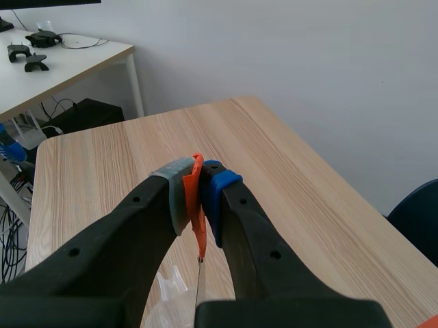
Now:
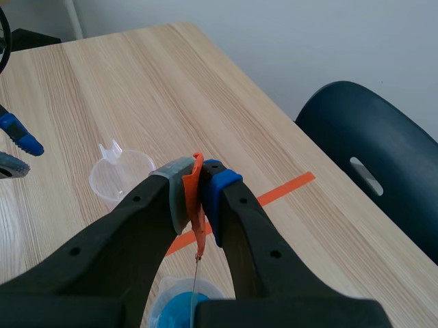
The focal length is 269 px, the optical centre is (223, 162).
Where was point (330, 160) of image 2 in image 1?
out of view
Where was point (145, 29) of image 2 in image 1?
[207, 104]
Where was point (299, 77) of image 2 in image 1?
[371, 151]
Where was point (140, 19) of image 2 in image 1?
[198, 88]
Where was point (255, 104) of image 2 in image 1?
[340, 199]
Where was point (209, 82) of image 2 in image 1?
[280, 168]
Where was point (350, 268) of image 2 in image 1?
out of view
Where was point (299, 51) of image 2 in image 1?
[372, 124]
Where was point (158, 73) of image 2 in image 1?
[221, 156]
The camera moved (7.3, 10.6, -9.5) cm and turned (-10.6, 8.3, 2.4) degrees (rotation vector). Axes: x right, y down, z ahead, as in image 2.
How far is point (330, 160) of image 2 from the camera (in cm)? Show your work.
In image 1: out of view, so can't triangulate
Depth by eye ~ 56.0 cm
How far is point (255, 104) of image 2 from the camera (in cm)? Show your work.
In image 1: (340, 199)
Lens distortion: small
Without the rotation = (340, 199) rotated by (10.6, -8.3, -2.4) degrees = (296, 144)
Parallax in x = 296 - 255 = 41 px
Pixels from centre = 296 - 223 = 73 px
Depth = (focal length * move right - pixels from centre * move ahead) / parallax = (269 * 7.3 - 73 * (-9.5)) / 41 = (1963.7 - (-693.5)) / 41 = 2657.2 / 41 = 64.8 cm
